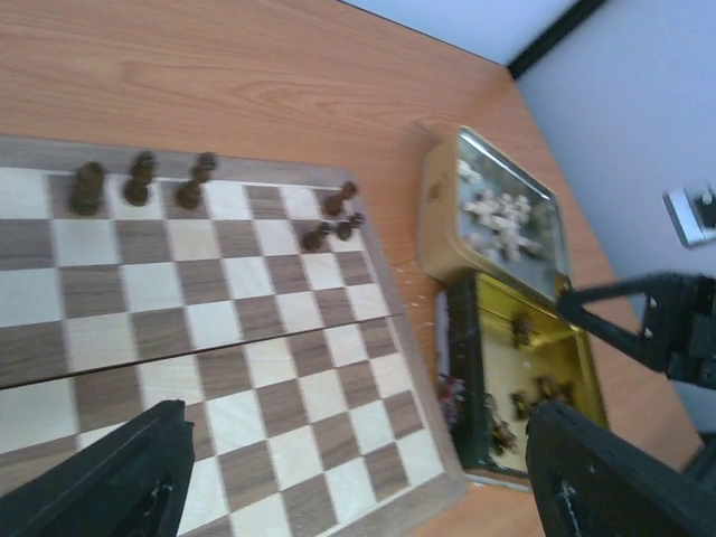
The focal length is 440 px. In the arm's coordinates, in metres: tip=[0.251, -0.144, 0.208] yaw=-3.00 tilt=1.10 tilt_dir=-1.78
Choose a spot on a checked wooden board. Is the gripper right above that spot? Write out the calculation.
Checked wooden board: at (135, 307)
Going straight down, the gripper lands at: (166, 491)
Gap right in the picture ~ -0.037 m
Gap up in the picture ~ 0.092 m
Picture right, in the arm's axes = (cos(yaw), sin(yaw)) = (cos(-3.00), sin(-3.00)) = (-0.990, -0.141)
Picture up, in the arm's axes = (-sin(yaw), cos(yaw)) = (0.141, -0.990)
Move = gap right * picture right + gap up * picture up = -0.037 * (-0.990, -0.141) + 0.092 * (0.141, -0.990) = (0.050, -0.086) m
Target = tip + move = (0.251, -0.144) + (0.050, -0.086) = (0.301, -0.230) m
Length of the move = sqrt(0.050**2 + (-0.086)**2) = 0.099 m
Lined up (within 0.02 m)? 0.099 >= 0.02, so no
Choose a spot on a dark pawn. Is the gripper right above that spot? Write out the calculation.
Dark pawn: at (135, 190)
Going straight down, the gripper lands at: (166, 491)
Gap right in the picture ~ -0.057 m
Gap up in the picture ~ 0.161 m
Picture right, in the arm's axes = (cos(yaw), sin(yaw)) = (cos(-3.00), sin(-3.00)) = (-0.990, -0.141)
Picture up, in the arm's axes = (-sin(yaw), cos(yaw)) = (0.141, -0.990)
Move = gap right * picture right + gap up * picture up = -0.057 * (-0.990, -0.141) + 0.161 * (0.141, -0.990) = (0.079, -0.151) m
Target = tip + move = (0.251, -0.144) + (0.079, -0.151) = (0.330, -0.295) m
Length of the move = sqrt(0.079**2 + (-0.151)**2) = 0.170 m
Lined up (within 0.02 m)? 0.170 >= 0.02, so no
